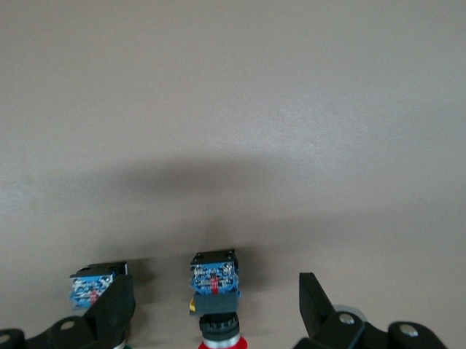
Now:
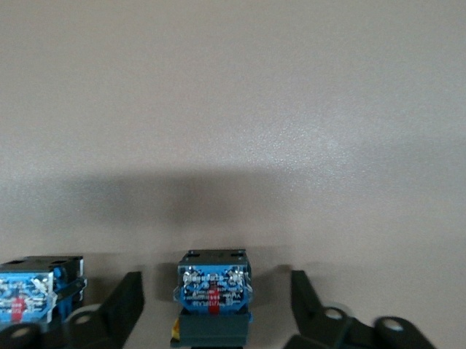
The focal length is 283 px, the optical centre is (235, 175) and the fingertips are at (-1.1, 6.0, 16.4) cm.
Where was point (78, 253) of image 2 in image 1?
[122, 259]
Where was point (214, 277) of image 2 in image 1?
[213, 271]
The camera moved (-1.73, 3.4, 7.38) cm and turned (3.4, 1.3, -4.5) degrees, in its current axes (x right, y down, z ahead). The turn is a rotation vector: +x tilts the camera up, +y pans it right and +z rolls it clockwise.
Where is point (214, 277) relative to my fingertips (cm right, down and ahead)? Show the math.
Same point in image 1: (213, 271)
Lens distortion: small
With the camera's turn undone = (213, 271) rotated by (-3.4, -1.3, 4.5) degrees = (198, 288)
Parallax in x = 198 - 214 = -16 px
Pixels from centre = 198 - 235 = -37 px
Depth = (focal length * move right - pixels from centre * move ahead) / parallax = (283 * (-1.73) - (-37) * 7.38) / (-16) = (-489.59 - (-273.06)) / (-16) = -216.53 / (-16) = 13.5 cm
Right of the camera = (x - centre x) * depth / focal length = (214 - 235) * 13.5 / 283 = -1.0 cm
Down from the camera = (y - centre y) * depth / focal length = (277 - 175) * 13.5 / 283 = 4.9 cm
Offset = (right, down, depth) - fingertips = (-1.0, 4.9, 13.5) - (-1.1, 6.0, 16.4) = (0.1, -1.1, -2.9) cm
Is that point where the fingertips would close? maybe
